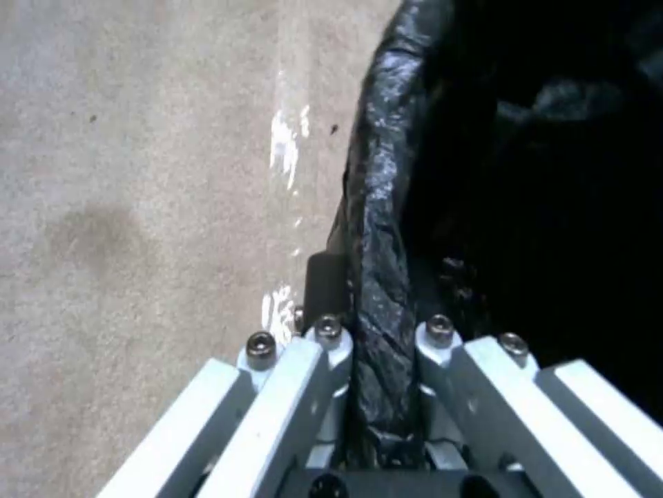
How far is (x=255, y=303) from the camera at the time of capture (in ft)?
1.125

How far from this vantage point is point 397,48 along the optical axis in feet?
0.401

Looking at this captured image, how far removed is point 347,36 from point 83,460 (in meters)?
0.462

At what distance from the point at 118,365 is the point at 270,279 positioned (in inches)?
5.94

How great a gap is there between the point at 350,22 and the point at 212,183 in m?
0.263

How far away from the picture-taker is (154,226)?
1.144 feet

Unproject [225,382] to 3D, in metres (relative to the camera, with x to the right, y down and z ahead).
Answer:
(-0.025, 0.023, 0.078)

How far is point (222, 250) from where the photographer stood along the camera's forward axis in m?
0.353

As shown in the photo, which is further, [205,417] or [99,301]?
[99,301]

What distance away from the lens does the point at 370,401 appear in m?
0.090

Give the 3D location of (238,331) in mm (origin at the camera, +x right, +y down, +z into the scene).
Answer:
(-93, 62, 333)

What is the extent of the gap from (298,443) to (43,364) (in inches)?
13.37

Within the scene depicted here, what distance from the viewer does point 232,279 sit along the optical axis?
34.6 cm

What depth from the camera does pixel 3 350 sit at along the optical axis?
0.295 metres

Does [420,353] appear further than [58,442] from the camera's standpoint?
No

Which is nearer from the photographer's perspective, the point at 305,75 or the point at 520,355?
the point at 520,355

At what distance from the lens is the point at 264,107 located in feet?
1.350

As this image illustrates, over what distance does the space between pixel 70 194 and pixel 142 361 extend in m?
0.156

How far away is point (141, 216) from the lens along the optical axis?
34.9cm

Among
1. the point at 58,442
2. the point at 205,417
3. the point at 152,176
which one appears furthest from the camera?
the point at 152,176

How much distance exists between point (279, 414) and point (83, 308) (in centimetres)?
33.4

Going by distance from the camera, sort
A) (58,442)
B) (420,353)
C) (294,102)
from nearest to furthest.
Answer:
(420,353), (58,442), (294,102)

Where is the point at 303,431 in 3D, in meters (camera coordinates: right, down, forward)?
(-0.007, 0.031, 0.076)
